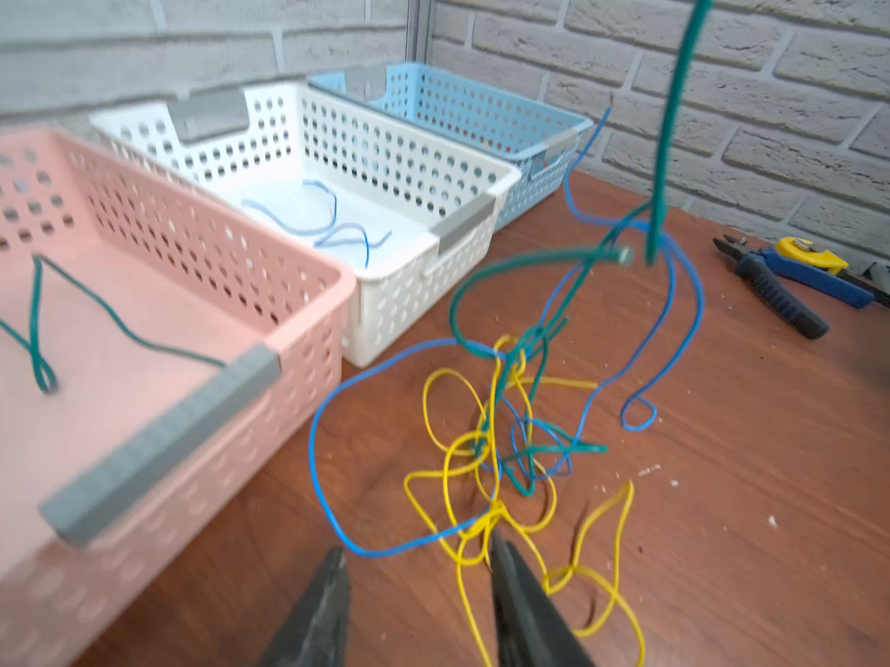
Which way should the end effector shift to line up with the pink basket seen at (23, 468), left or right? left
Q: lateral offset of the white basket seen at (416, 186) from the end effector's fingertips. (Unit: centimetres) left: 0.9 centimetres
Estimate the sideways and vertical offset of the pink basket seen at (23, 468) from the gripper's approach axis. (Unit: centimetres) left: 20.5 centimetres / down: 5.2 centimetres
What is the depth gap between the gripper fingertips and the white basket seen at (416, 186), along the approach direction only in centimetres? approx. 34.6 centimetres
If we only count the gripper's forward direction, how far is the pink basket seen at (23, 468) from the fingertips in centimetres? approx. 8.1 centimetres
